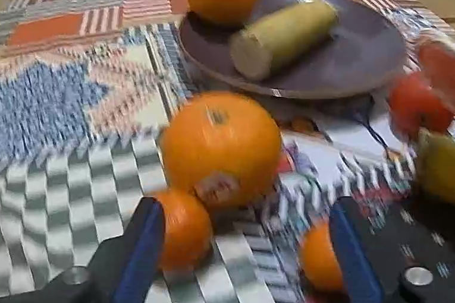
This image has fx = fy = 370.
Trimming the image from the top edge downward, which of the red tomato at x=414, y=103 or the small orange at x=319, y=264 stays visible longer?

the small orange

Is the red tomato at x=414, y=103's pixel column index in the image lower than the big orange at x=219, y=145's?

no

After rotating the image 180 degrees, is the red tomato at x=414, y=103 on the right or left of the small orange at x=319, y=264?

left

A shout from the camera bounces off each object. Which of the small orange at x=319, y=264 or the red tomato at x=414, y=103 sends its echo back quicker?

the small orange

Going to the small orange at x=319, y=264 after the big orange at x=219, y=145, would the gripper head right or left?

right

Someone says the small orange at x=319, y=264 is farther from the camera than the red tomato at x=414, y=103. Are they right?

no

